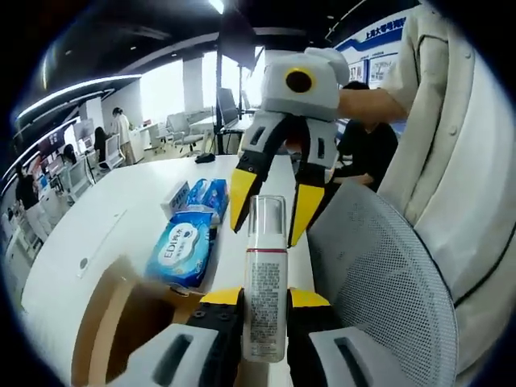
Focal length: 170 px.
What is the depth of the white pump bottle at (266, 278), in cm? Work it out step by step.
Actual size ≈ 2.7 cm
Endpoints: (244, 278), (287, 279)
Apparent size = √((287 − 244)² + (279 − 278)²) = 43 px
Distance = focal length × actual size / apparent size = 170 × 2.7 / 43 = 10.7 cm
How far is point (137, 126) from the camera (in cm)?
314.3
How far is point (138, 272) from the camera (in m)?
0.27
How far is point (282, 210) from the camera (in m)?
0.12
